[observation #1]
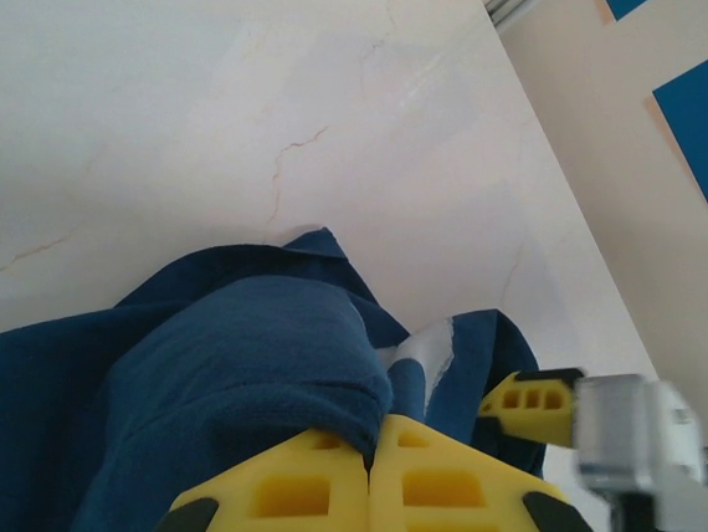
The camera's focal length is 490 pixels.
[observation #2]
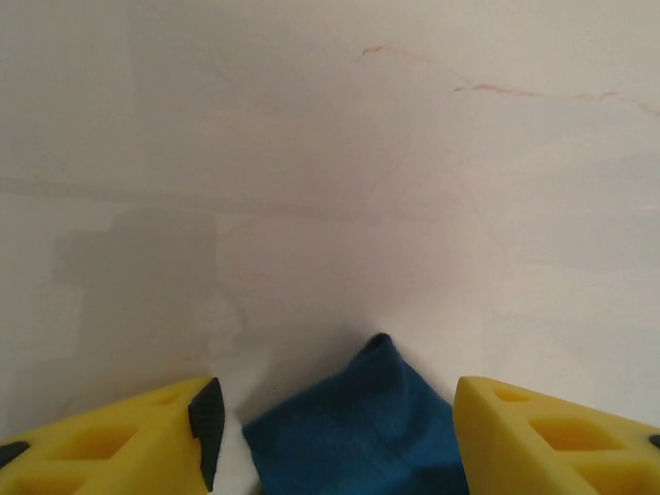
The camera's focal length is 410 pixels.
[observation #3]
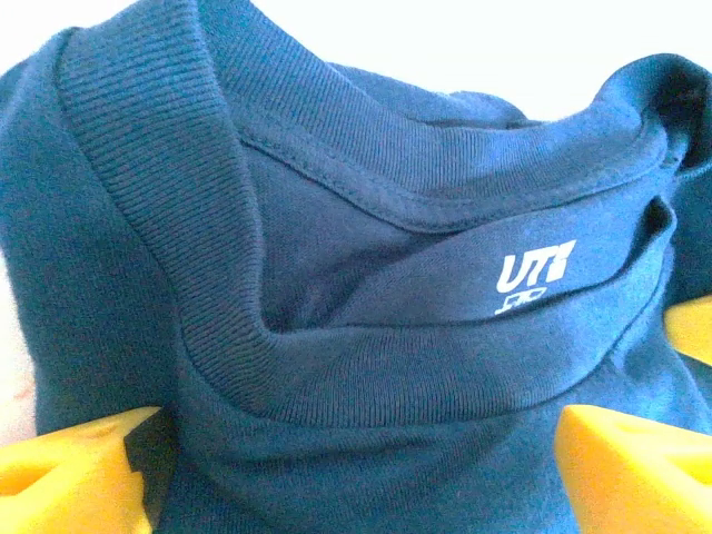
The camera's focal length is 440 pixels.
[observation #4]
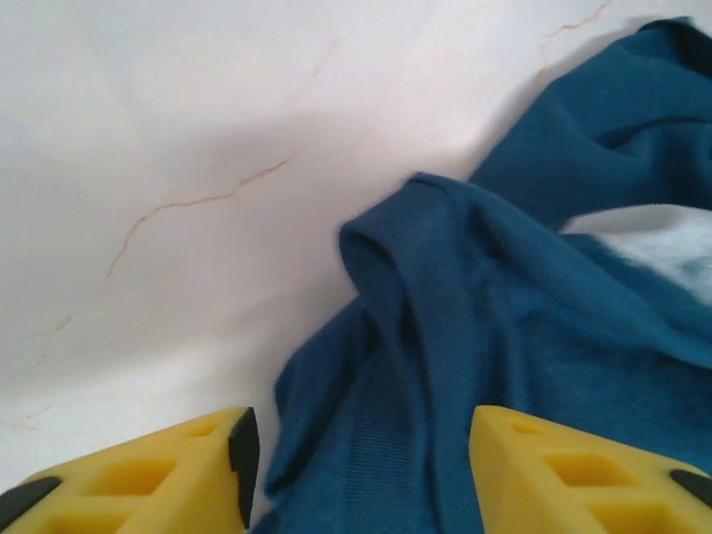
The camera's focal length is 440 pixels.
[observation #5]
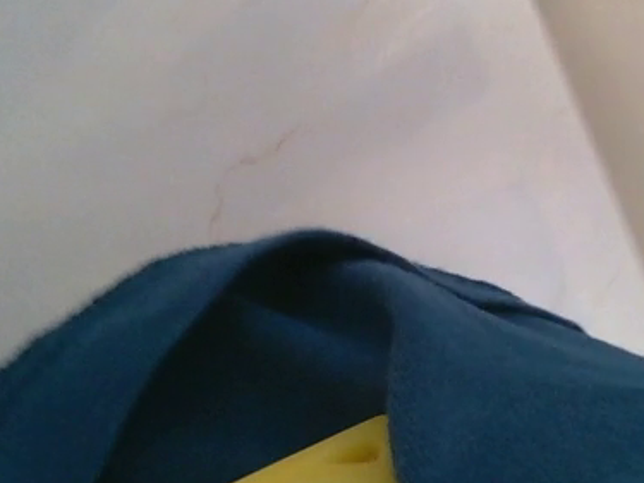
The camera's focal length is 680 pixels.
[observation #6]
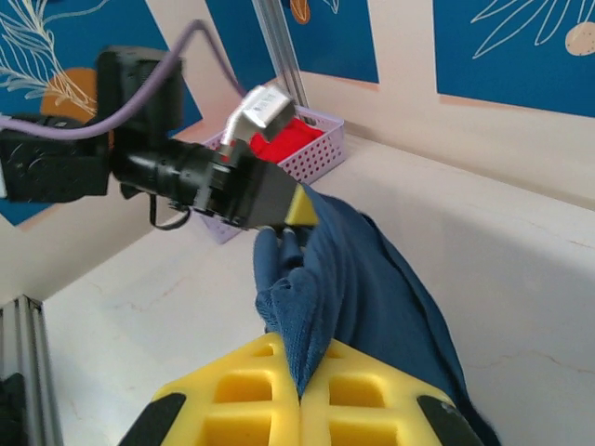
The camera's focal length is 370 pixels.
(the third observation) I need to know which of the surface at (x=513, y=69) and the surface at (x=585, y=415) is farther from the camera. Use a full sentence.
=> Looking at the surface at (x=513, y=69) and the surface at (x=585, y=415), the one further back is the surface at (x=513, y=69).
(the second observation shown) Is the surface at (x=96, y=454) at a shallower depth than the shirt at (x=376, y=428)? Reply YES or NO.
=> YES.
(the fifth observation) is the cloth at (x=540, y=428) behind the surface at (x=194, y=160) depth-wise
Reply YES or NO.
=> NO.
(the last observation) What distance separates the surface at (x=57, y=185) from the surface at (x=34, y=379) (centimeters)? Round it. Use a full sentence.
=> Between the surface at (x=57, y=185) and the surface at (x=34, y=379), the distance is 41 cm.
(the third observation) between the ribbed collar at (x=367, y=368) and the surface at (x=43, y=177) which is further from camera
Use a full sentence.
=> Between the ribbed collar at (x=367, y=368) and the surface at (x=43, y=177), the one lying at greater depth is the ribbed collar at (x=367, y=368).
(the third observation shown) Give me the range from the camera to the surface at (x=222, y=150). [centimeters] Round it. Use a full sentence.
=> Looking through the camera, the surface at (x=222, y=150) is about 7 cm away.
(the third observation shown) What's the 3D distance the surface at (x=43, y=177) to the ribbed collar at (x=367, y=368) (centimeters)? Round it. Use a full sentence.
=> Taking depth into account, the surface at (x=43, y=177) and the ribbed collar at (x=367, y=368) are 7 cm apart.
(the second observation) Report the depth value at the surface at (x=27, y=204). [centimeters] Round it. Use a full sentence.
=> The distance from the camera to the surface at (x=27, y=204) is 8 cm.
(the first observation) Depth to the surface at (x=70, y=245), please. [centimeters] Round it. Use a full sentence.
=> The depth at the surface at (x=70, y=245) is 27 cm.
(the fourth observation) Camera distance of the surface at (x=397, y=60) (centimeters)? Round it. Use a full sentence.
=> The camera is separated from the surface at (x=397, y=60) by 22 cm.
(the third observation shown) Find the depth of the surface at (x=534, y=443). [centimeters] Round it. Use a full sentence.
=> The camera is separated from the surface at (x=534, y=443) by 11 cm.
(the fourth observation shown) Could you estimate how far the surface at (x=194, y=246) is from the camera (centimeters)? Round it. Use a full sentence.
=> The surface at (x=194, y=246) appears at a camera distance of 18 cm.
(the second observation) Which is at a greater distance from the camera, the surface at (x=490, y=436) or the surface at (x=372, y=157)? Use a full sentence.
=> Looking at the surface at (x=490, y=436) and the surface at (x=372, y=157), the one further back is the surface at (x=372, y=157).
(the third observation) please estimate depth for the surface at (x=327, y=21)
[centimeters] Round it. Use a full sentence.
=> From the lens, the surface at (x=327, y=21) is about 12 cm away.
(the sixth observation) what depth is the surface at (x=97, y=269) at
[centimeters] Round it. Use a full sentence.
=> The distance from the camera to the surface at (x=97, y=269) is 71 cm.
